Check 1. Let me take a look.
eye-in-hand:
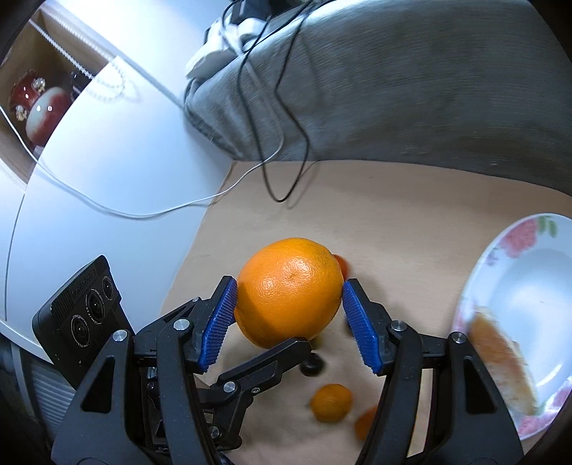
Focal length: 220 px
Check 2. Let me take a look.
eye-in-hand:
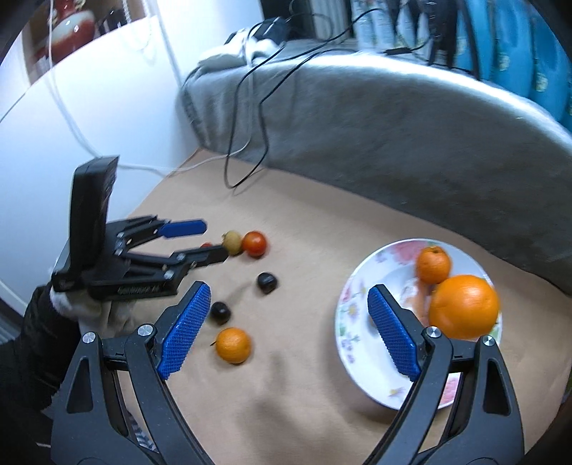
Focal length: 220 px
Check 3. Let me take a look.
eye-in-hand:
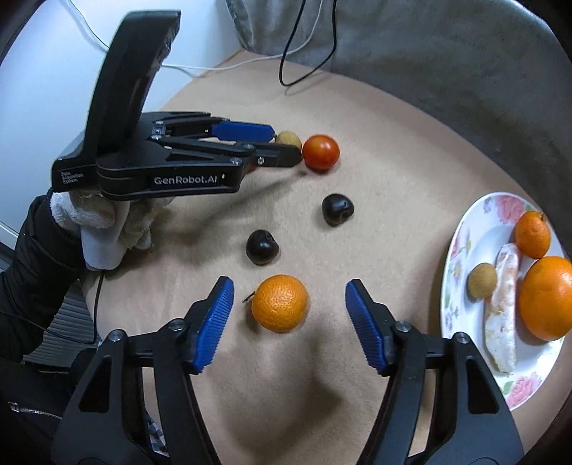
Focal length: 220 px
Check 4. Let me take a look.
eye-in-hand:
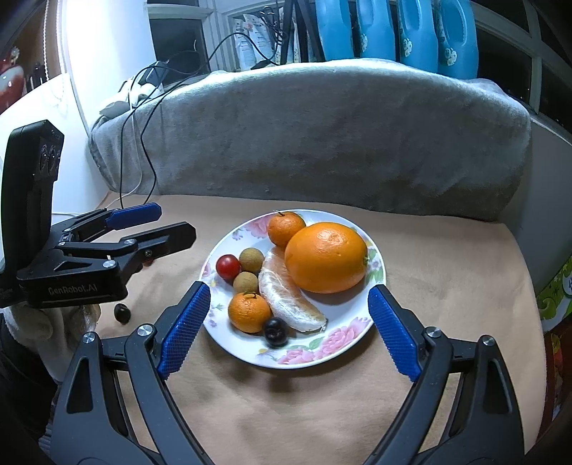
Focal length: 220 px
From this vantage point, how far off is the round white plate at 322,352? 141 mm
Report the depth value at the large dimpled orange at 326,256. 168 mm
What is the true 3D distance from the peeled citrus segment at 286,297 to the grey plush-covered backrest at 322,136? 180 mm
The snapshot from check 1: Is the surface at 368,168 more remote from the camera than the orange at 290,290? yes
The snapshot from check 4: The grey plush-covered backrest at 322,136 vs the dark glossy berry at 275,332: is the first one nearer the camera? no
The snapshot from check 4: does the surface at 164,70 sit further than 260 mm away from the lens yes
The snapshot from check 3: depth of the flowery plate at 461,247 115 mm
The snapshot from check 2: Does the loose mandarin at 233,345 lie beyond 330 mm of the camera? no
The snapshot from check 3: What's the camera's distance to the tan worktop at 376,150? 189 mm
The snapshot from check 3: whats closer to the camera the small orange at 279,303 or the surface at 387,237 the small orange at 279,303
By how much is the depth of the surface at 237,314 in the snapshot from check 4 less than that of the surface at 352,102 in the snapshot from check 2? 47 mm
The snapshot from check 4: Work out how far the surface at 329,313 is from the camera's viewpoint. 183 mm
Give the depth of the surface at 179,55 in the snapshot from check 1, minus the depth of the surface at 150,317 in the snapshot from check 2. 72 mm
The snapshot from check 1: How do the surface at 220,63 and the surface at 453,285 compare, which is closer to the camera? the surface at 453,285
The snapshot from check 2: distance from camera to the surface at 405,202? 266 mm
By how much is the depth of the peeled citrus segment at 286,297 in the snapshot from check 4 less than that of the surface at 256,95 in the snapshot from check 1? 59 mm
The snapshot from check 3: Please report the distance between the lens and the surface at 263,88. 266 mm
